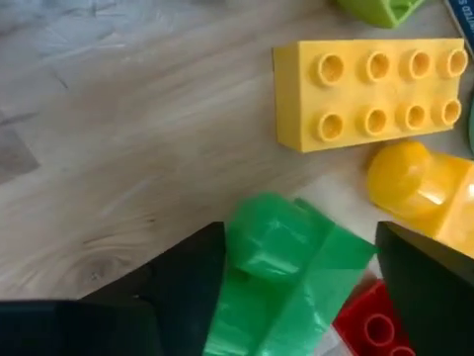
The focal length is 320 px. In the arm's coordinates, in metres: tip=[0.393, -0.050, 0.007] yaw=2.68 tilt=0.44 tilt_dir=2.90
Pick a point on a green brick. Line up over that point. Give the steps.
Green brick: at (284, 267)
Spot straight below the gripper: (306, 236)
Offset right in the image ~ -0.013 m
Offset up in the image ~ -0.002 m
Image right, in the arm's axes = (cos(yaw), sin(yaw)) = (cos(2.68), sin(2.68)) = (-0.895, 0.445)
Image up, in the arm's axes = (-sin(yaw), cos(yaw)) = (-0.445, -0.895)
Move = offset right * image right + offset up * image up = -0.013 * (-0.895, 0.445) + (-0.002) * (-0.445, -0.895) = (0.013, -0.004) m
Target = tip + move = (0.393, -0.050) + (0.013, -0.004) = (0.406, -0.054) m
Distance to move = sqrt(0.013**2 + (-0.004)**2) = 0.014 m
Lined up before moving (within 0.02 m)? 0.014 < 0.02, so yes
